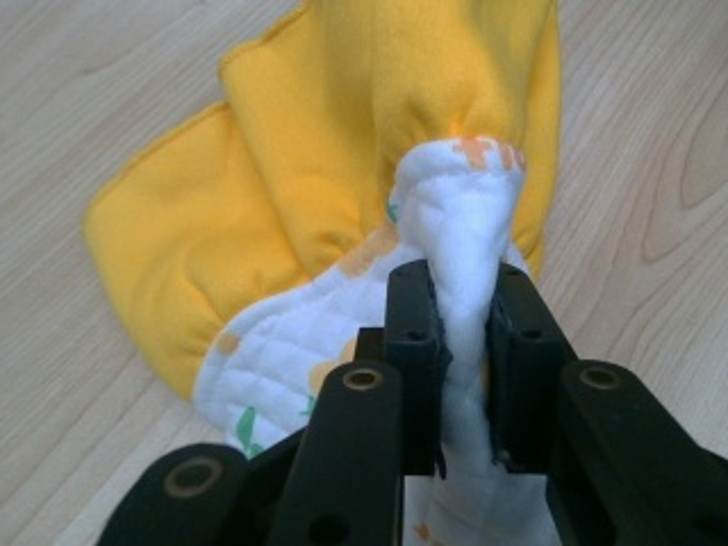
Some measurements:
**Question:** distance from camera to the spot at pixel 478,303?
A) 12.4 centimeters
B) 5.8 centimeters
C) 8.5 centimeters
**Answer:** C

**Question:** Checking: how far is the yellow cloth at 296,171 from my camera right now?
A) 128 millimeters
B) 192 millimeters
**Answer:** A

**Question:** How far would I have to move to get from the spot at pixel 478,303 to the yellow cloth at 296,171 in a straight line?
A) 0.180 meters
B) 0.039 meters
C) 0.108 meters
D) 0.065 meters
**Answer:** D

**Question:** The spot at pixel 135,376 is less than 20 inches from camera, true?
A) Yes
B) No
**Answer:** A

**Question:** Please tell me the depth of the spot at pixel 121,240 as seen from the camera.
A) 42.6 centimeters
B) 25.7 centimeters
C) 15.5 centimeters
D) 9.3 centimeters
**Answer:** C

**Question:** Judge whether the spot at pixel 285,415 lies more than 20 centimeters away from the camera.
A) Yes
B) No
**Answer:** B

